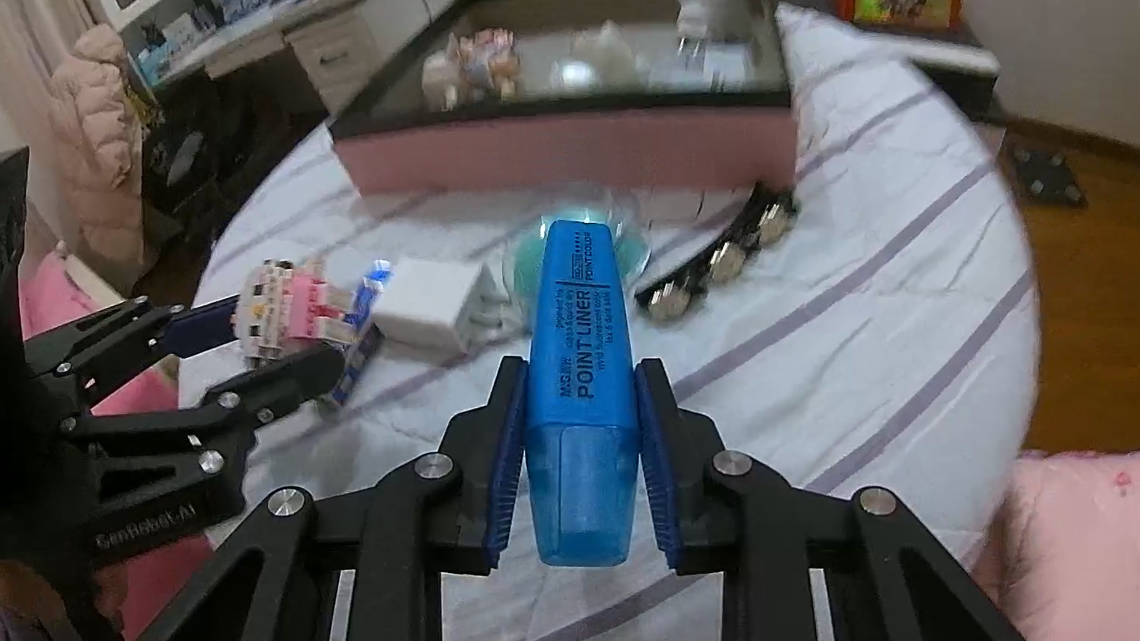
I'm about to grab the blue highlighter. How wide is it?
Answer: 0.024 m.
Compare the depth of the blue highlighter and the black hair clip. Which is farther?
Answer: The black hair clip.
